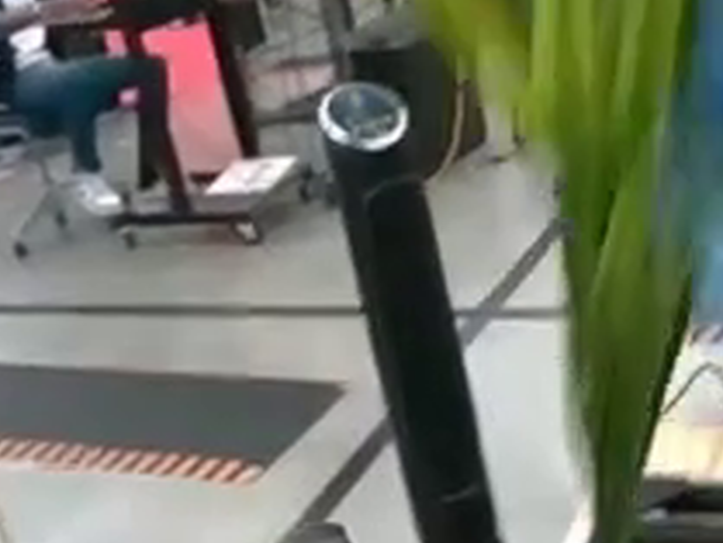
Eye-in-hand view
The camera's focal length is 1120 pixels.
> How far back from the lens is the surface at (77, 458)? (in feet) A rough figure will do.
Approximately 10 ft.
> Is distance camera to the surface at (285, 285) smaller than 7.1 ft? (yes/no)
No.
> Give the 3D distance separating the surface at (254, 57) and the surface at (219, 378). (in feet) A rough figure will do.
Just about 5 ft.
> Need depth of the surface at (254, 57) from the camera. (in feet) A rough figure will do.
About 15 ft.
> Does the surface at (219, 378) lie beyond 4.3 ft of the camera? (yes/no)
Yes.
